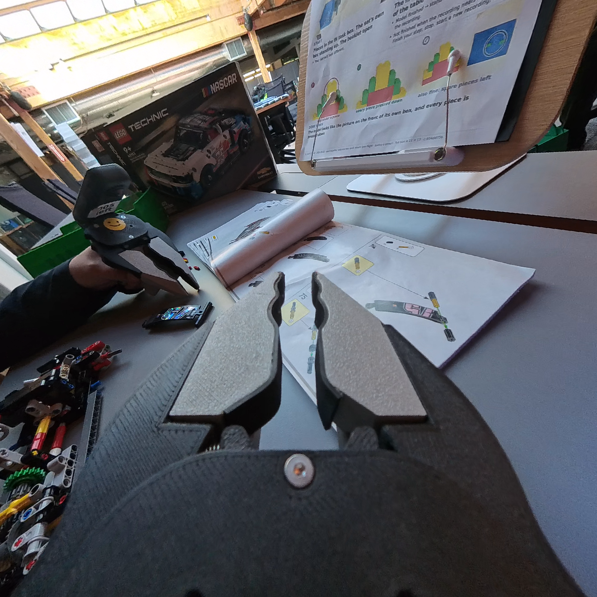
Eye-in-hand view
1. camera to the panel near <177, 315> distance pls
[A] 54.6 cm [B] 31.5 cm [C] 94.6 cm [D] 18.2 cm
[B]
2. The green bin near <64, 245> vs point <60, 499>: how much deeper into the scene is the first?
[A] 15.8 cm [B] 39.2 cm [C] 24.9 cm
[B]
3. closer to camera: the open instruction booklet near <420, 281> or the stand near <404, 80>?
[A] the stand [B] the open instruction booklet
[B]
